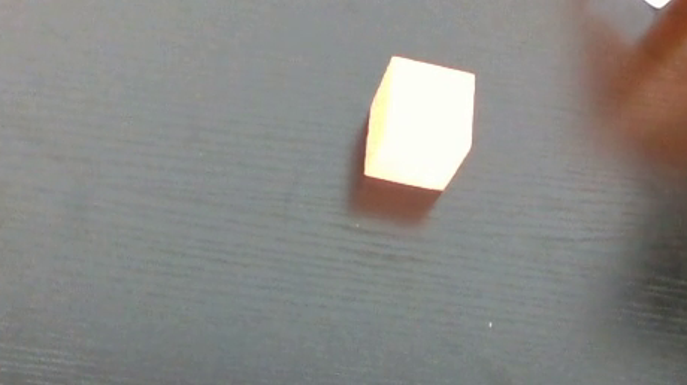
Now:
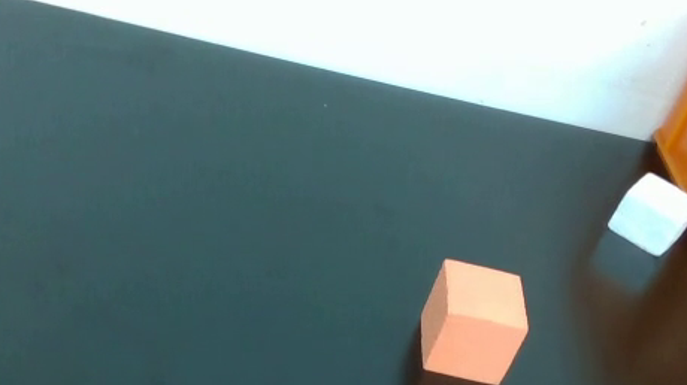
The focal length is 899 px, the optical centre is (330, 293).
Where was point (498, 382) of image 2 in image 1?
[442, 188]
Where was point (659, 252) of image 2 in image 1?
[661, 3]
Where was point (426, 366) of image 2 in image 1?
[367, 172]
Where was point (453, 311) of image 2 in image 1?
[393, 124]
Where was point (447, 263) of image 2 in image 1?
[394, 61]
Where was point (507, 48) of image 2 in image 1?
out of view
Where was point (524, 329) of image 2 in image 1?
[468, 143]
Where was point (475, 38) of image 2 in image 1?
out of view
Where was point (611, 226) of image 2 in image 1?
out of view
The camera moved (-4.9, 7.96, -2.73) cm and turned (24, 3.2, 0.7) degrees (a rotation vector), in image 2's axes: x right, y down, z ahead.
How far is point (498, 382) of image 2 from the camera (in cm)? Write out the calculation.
Same point in image 1: (442, 188)
Lens distortion: small
With the camera's turn undone = (442, 188) rotated by (-24, -3.2, -0.7) degrees = (395, 572)
Disparity in y = 572 - 382 = 190 px
Pixels from centre = 572 - 293 = 279 px
Depth = (focal length · move down - pixels from centre · move ahead) / disparity = (899 · 7.96 - 279 · (-2.73)) / 190 = (7156.04 - (-761.67)) / 190 = 7917.71 / 190 = 41.7 cm
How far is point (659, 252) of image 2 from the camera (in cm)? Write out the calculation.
Same point in image 1: (661, 3)
Lens distortion: small
With the camera's turn undone = (661, 3) rotated by (-24, -3.2, -0.7) degrees = (591, 388)
Disparity in y = 388 - 252 = 136 px
Pixels from centre = 388 - 293 = 95 px
Depth = (focal length · move down - pixels from centre · move ahead) / disparity = (899 · 7.96 - 95 · (-2.73)) / 136 = (7156.04 - (-259.35)) / 136 = 7415.39 / 136 = 54.5 cm
